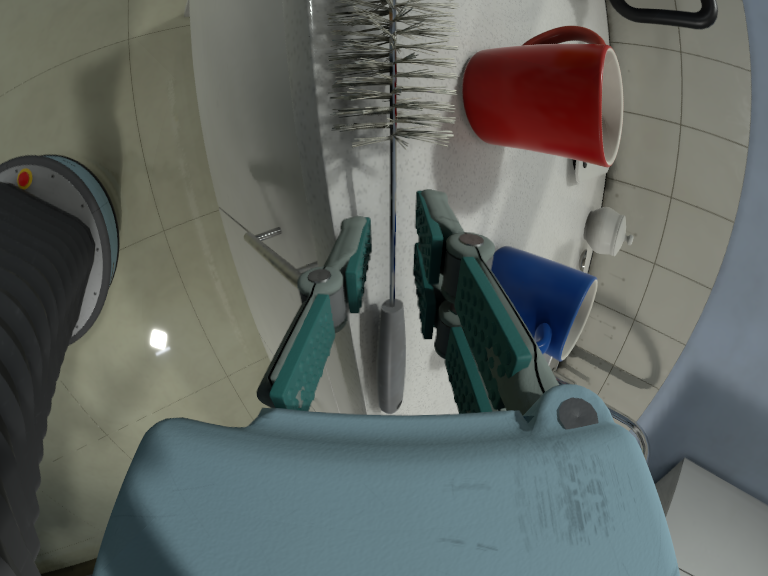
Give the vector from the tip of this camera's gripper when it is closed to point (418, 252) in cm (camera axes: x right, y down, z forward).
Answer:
(1.2, -0.1, 0.8)

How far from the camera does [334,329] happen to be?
0.334 feet

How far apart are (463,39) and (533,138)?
86mm

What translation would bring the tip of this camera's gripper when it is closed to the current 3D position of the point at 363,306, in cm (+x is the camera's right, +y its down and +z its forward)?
(-1.7, 2.7, 6.2)

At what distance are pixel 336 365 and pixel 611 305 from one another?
0.63m

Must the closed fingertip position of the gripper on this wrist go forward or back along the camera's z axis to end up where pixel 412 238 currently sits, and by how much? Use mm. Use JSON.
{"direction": "forward", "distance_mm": 67}

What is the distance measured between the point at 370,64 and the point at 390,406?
21.7 centimetres

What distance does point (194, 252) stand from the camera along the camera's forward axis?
0.88m

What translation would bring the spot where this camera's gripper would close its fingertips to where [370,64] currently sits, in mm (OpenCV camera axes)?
(-9, -69, -34)

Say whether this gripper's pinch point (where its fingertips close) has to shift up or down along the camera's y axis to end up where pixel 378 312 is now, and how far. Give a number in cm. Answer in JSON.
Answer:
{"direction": "down", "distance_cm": 3.1}

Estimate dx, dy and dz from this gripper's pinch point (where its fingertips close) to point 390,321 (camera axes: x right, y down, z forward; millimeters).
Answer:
(0, 35, 49)

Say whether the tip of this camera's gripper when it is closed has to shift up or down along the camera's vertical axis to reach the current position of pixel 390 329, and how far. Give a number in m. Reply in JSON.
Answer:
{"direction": "down", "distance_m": 0.040}

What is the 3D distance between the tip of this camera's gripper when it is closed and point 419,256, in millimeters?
13

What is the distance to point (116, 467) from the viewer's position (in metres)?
0.84

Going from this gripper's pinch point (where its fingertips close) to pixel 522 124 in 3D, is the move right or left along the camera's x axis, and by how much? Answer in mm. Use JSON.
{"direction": "right", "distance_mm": 80}

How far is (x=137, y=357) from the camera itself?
0.84 meters

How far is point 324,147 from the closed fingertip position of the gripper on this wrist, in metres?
0.06

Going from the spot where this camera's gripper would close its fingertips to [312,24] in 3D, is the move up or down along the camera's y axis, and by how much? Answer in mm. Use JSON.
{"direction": "up", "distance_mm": 106}

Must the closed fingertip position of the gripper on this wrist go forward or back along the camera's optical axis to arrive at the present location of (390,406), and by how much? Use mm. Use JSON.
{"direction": "forward", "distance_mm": 94}

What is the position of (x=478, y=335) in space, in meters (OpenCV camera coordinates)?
(0.022, 0.011, 0.070)
